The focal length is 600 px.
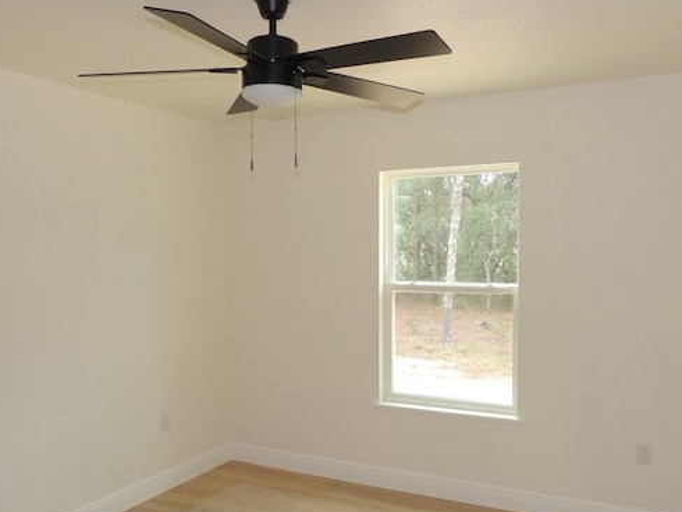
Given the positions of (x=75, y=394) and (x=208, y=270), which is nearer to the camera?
(x=75, y=394)

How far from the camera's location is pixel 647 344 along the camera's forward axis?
3184mm

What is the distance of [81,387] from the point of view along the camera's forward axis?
3355 mm

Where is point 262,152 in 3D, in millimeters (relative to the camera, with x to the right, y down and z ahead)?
(-563, -739, 4358)

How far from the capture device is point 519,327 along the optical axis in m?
3.51

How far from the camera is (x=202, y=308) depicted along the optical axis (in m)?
4.25

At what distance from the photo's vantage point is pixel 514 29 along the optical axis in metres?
2.49

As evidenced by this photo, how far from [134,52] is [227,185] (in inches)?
69.1

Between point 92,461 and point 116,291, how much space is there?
0.99 meters

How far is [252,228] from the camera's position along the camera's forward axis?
4397mm

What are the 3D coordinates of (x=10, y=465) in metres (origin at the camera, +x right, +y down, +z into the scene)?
(-1.65, 1.05, 2.97)

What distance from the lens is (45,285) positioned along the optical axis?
125 inches

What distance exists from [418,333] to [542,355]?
820mm

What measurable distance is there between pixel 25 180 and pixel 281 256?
5.63ft

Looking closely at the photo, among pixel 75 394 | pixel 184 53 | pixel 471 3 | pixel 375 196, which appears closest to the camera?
pixel 471 3

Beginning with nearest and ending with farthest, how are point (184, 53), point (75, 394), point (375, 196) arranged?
1. point (184, 53)
2. point (75, 394)
3. point (375, 196)

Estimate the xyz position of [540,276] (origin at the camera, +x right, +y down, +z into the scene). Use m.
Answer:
(1.15, 0.12, 3.44)

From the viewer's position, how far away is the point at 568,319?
11.1 feet

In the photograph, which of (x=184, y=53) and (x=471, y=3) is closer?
(x=471, y=3)

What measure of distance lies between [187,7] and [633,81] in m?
2.32

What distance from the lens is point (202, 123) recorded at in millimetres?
4242

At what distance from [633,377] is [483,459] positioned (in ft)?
3.29

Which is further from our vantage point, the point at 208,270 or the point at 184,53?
the point at 208,270
